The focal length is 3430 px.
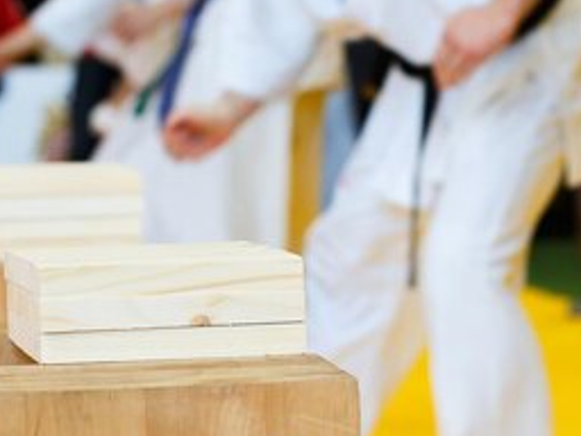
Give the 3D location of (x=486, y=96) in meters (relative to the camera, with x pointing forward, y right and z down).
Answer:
(5.65, 0.32, -0.20)

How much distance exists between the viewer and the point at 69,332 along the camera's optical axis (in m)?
2.84

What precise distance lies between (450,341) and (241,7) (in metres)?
1.20

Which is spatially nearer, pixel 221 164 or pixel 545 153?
pixel 545 153

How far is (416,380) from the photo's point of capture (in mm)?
8773

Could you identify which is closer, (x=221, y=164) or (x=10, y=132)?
(x=221, y=164)

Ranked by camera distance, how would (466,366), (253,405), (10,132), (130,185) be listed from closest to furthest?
(253,405) < (130,185) < (466,366) < (10,132)

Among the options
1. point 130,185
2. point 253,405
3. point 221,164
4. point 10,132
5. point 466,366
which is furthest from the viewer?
point 10,132

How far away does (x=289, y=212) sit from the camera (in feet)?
25.1

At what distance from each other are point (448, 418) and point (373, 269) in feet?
1.85

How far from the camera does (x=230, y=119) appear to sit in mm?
6372

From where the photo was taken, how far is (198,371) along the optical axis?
2.62 meters

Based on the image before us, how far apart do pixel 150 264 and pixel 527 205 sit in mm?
2783

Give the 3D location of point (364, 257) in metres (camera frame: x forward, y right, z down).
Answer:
(6.01, 0.13, 0.07)

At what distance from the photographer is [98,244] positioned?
390cm

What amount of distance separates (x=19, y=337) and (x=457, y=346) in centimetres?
252

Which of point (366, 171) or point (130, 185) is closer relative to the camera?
point (130, 185)

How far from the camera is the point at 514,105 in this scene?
18.6 ft

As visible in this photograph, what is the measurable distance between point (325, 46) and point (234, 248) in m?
3.76

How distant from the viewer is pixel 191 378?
102 inches

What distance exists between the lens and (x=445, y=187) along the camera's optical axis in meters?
5.67

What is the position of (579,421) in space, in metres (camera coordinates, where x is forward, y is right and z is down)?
(7.39, 0.62, 0.44)

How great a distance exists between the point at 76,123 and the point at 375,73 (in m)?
4.57
